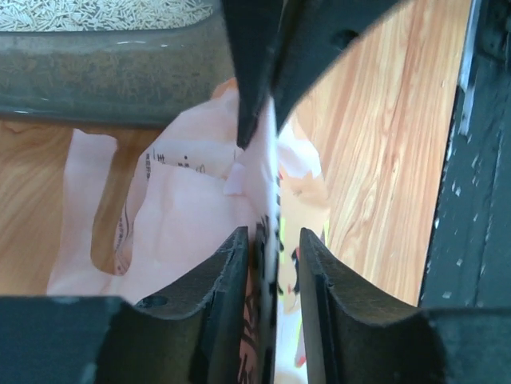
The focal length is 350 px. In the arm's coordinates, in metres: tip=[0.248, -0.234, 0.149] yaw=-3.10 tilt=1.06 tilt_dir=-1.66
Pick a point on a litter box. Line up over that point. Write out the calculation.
Litter box: pixel (76, 80)
Where the gripper would land: (273, 235)
Error right in the image ≈ -0.100 m
Error up in the image ≈ 0.084 m
Image right, in the arm's axes = (cos(yaw), sin(yaw)) = (cos(-3.10), sin(-3.10)) = (-0.999, -0.042)
Image up, in the arm's axes = (-sin(yaw), cos(yaw)) = (0.042, -0.999)
Move = error right × image right + error up × image up = -0.100 × (-0.999, -0.042) + 0.084 × (0.042, -0.999) = (0.103, -0.080) m
New position = tip + move = (0.248, -0.234) + (0.103, -0.080) = (0.351, -0.314) m
Distance to move = √(0.103² + (-0.080)²) = 0.130 m
Lined up before moving (within 0.02 m)? 0.130 ≥ 0.02, so no
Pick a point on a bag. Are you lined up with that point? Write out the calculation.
Bag: pixel (187, 201)
Where the gripper would land: (273, 235)
Error right in the image ≈ -0.037 m
Error up in the image ≈ 0.018 m
Image right, in the arm's axes = (cos(yaw), sin(yaw)) = (cos(-3.10), sin(-3.10)) = (-0.999, -0.042)
Image up, in the arm's axes = (-sin(yaw), cos(yaw)) = (0.042, -0.999)
Move = error right × image right + error up × image up = -0.037 × (-0.999, -0.042) + 0.018 × (0.042, -0.999) = (0.038, -0.016) m
New position = tip + move = (0.248, -0.234) + (0.038, -0.016) = (0.286, -0.250) m
Distance to move = √(0.038² + (-0.016)²) = 0.041 m
Lined up (within 0.02 m)? 0.041 ≥ 0.02, so no
